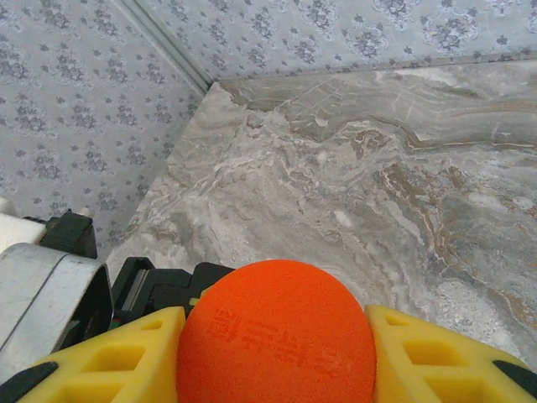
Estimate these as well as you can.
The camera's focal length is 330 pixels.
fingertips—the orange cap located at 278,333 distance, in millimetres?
10
